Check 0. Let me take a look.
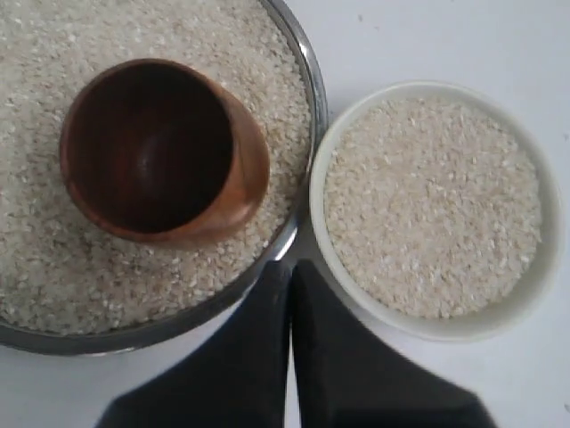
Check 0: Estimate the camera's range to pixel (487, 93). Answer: 11.5 in
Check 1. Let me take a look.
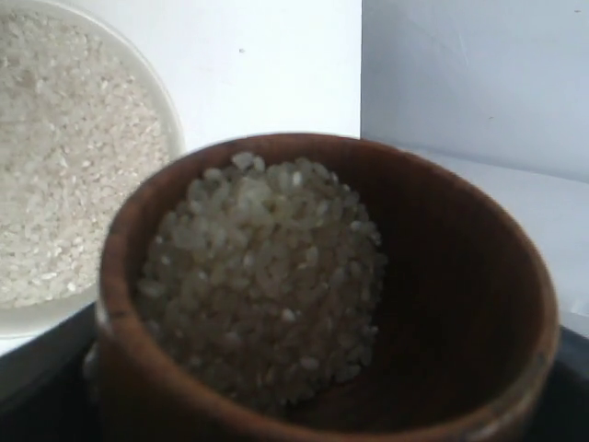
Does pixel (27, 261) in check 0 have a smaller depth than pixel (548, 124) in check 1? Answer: yes
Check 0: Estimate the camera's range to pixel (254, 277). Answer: 8.5 in
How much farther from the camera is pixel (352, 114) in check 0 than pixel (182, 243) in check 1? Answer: 5.3 in
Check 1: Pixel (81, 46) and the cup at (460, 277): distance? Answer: 6.5 in
